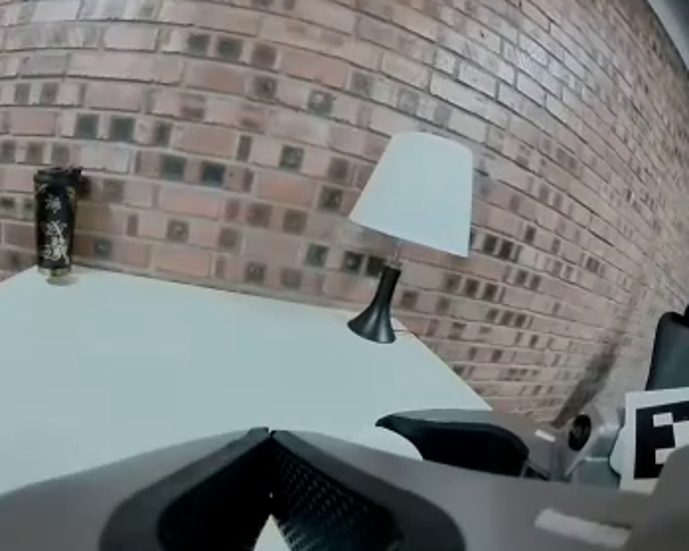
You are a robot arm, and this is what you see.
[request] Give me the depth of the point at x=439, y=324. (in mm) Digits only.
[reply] 800
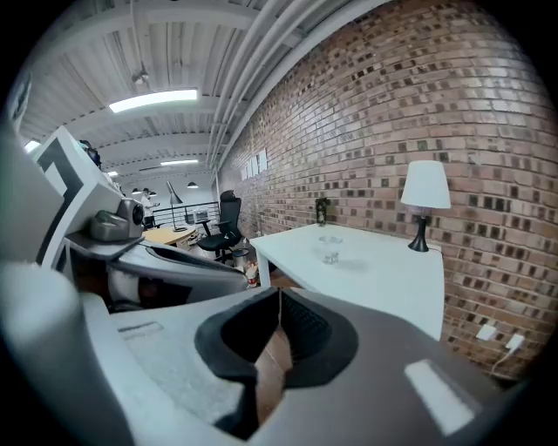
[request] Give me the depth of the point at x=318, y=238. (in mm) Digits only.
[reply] 696
